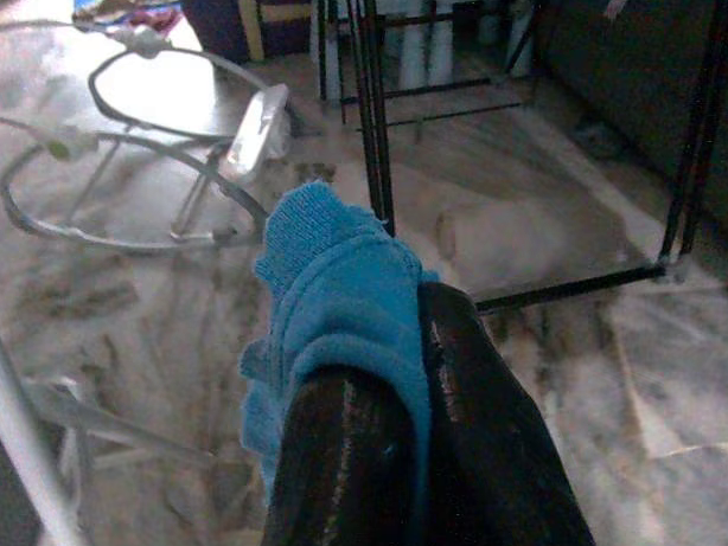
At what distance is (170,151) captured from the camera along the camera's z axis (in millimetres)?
867

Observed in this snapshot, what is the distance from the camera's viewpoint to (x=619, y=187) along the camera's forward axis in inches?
44.87

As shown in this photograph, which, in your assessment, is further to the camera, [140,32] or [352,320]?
[140,32]

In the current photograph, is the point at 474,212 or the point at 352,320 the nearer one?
the point at 352,320

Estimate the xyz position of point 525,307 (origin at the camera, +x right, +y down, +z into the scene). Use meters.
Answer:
(0.312, 0.066, 0.925)

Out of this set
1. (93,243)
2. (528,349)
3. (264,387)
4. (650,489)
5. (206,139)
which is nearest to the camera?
(264,387)

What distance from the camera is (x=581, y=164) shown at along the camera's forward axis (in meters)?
1.198

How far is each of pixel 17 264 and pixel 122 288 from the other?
253 mm

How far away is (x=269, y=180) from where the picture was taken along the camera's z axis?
1.171 meters

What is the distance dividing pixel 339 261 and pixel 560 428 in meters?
0.812

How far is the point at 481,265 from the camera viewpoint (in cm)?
99.0

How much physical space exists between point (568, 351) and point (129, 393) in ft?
2.560

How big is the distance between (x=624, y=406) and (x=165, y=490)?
2.467ft

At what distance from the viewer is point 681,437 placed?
0.768m

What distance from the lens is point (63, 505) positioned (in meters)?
0.316

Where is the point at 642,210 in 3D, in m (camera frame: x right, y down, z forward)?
(0.636, -0.144, 1.093)

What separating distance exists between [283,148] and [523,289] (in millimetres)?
565

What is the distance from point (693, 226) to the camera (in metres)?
0.885

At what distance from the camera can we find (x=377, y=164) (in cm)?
70.7

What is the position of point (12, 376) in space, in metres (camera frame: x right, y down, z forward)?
(-0.210, 0.062, 0.286)

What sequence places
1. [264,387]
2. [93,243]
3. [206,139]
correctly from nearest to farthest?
[264,387] < [93,243] < [206,139]

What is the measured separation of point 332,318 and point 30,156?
1.050m
